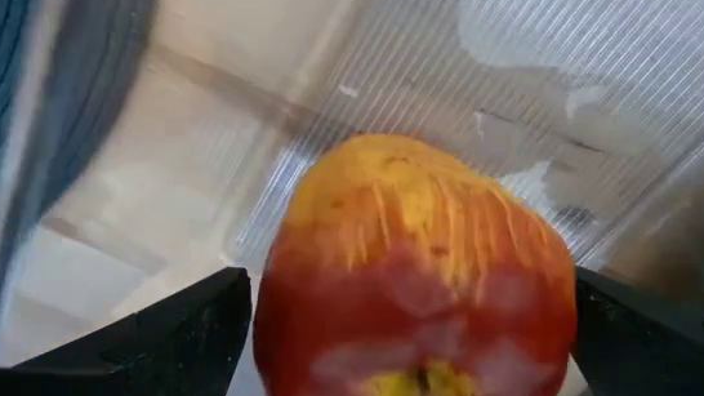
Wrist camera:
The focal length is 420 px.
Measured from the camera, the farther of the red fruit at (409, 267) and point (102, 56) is point (102, 56).
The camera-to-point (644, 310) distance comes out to 7.4 cm.
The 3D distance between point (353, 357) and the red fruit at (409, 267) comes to 2.0 cm.
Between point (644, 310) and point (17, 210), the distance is 22.1 cm.
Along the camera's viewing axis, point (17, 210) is 17.8 cm out.
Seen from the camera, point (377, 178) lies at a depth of 8.6 cm.
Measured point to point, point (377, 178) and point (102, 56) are 12.0 cm apart.
